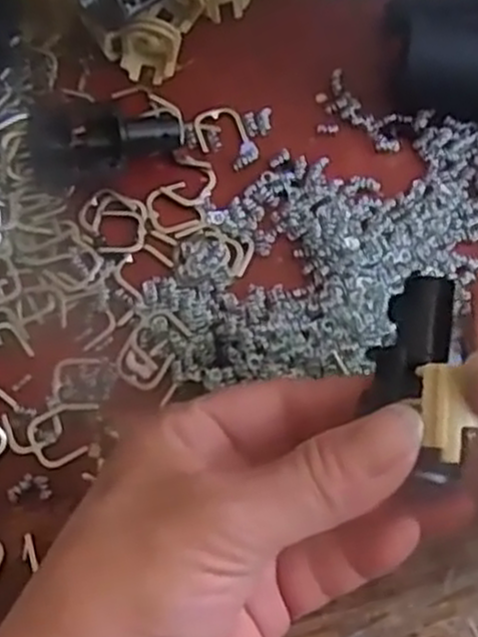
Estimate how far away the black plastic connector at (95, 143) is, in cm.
29.4
